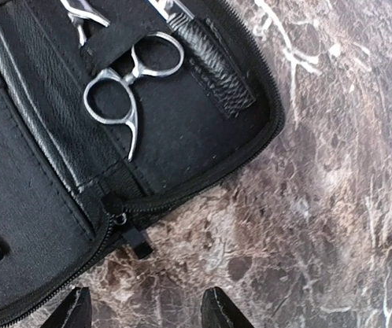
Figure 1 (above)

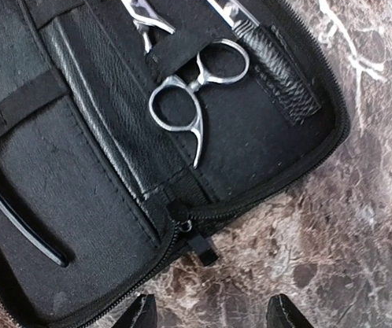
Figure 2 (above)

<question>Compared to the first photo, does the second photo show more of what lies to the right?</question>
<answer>No</answer>
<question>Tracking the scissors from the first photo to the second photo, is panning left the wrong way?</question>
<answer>Yes</answer>
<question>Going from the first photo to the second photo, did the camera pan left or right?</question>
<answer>Left</answer>
